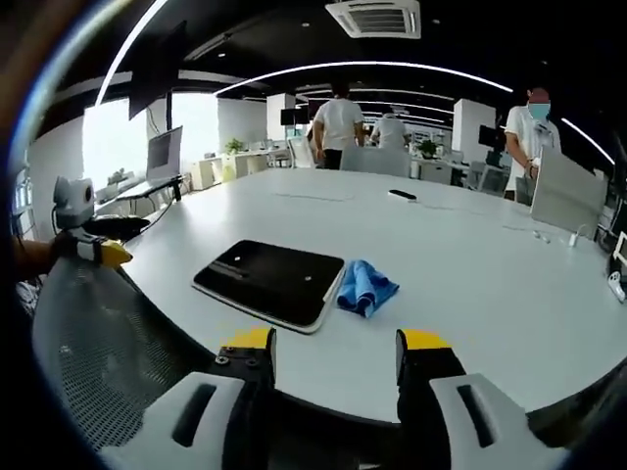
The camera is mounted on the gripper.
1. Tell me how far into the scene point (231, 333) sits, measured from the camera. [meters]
0.22 meters
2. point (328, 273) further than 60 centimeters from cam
No
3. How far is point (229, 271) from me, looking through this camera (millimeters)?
323 millimeters
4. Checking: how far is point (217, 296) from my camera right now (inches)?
11 inches
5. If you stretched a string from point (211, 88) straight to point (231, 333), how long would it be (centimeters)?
600 centimeters
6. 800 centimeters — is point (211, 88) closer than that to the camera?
Yes
